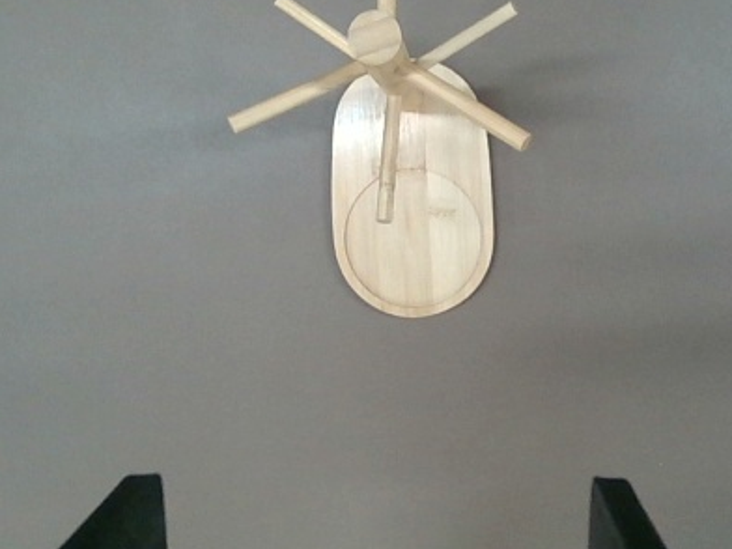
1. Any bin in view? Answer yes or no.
No.
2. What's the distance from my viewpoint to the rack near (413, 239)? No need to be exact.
0.62 meters.
